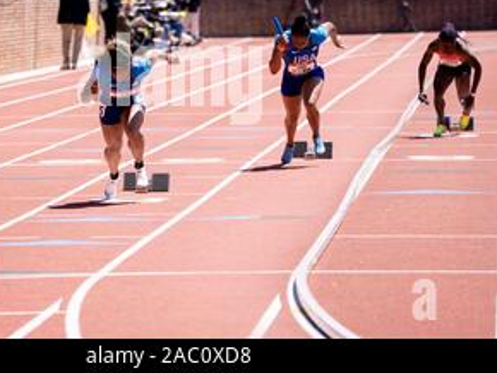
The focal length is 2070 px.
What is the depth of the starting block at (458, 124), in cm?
2589.1
